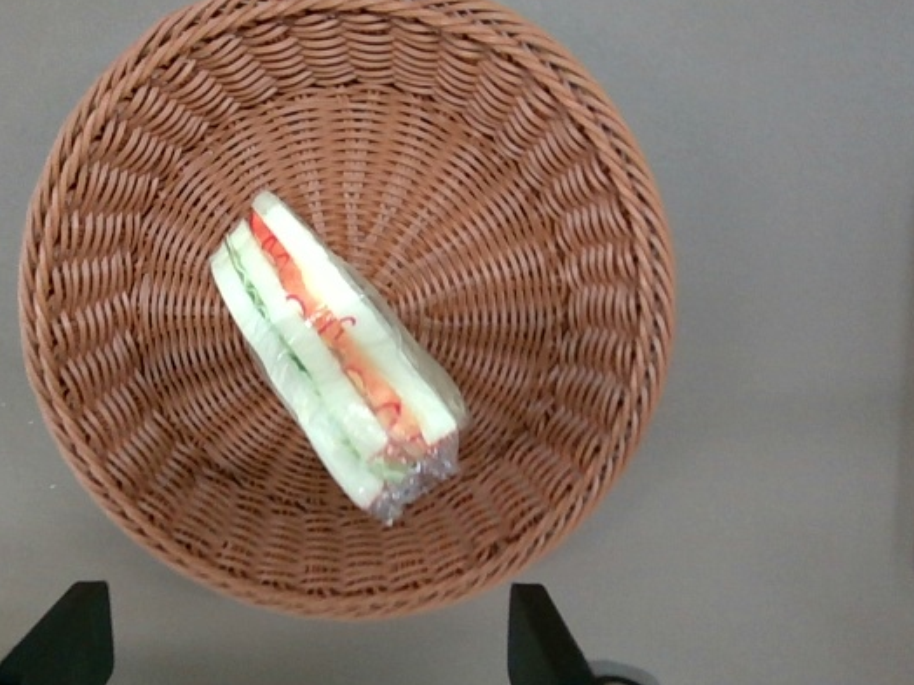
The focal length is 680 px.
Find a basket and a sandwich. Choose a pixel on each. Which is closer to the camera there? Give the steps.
Basket: pixel (501, 246), depth ≈ 33.1 cm
Sandwich: pixel (335, 354), depth ≈ 25.7 cm
Comparison: 25.7 < 33.1
Closer to the camera: sandwich
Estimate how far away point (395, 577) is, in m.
0.34
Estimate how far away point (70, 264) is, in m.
0.30
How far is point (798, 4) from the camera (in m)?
0.32
